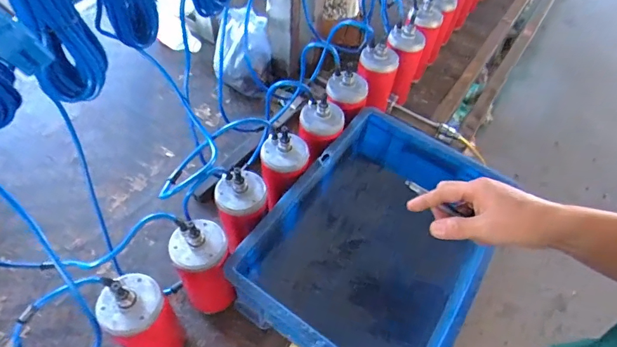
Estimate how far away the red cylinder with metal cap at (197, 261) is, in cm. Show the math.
Opposite edges: (189, 221), (220, 312)
Real span ≈ 14.0 cm
Span in pixels = √((220 - 189)² + (312 - 221)²) = 96 px
Focal length ≈ 400 px
Depth = focal length · real span / span in pixels = 400 · 14.0 / 96 = 58.3 cm
